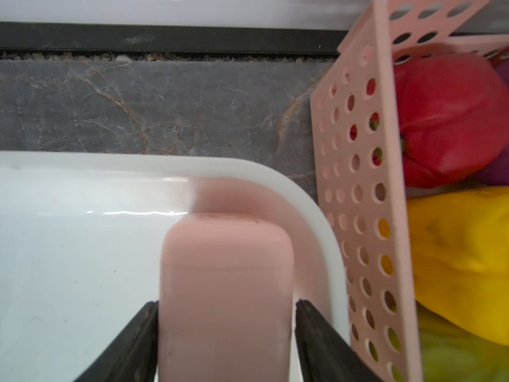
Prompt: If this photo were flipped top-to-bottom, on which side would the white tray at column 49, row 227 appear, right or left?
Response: left

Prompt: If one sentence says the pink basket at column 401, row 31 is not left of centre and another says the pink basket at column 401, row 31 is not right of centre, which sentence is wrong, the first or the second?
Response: the second

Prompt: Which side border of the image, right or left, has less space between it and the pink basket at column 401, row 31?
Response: right

